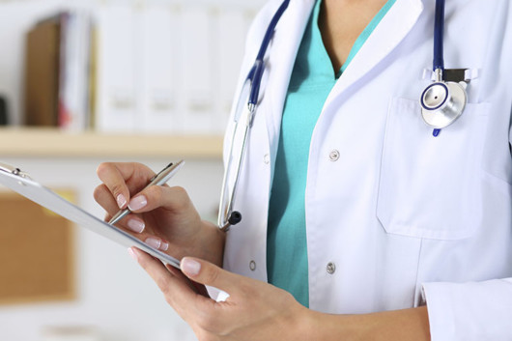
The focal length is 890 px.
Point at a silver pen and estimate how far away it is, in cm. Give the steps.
Location: (153, 182)
Opposite edges: (109, 223), (183, 160)
Apparent size = √((183 − 109)² + (223 − 160)²) = 97 px
Actual size ≈ 10.6 cm
Depth = focal length × actual size ÷ apparent size = 890 × 10.6 ÷ 97 = 97.3 cm
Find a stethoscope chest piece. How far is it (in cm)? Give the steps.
Location: (442, 103)
Opposite edges: (425, 122), (463, 82)
Apparent size = √((463 − 425)² + (122 − 82)²) = 55 px
Actual size ≈ 5.4 cm
Depth = focal length × actual size ÷ apparent size = 890 × 5.4 ÷ 55 = 87.4 cm
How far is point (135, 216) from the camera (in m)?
0.960
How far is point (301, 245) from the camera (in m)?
0.977
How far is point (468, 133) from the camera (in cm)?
87.8
